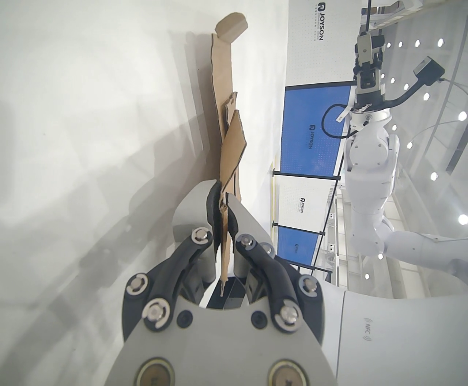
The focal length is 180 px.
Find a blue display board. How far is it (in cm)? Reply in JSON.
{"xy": [308, 152], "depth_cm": 287.0}
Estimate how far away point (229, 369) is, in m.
0.045
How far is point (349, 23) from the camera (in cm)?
176.1
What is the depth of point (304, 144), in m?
2.818
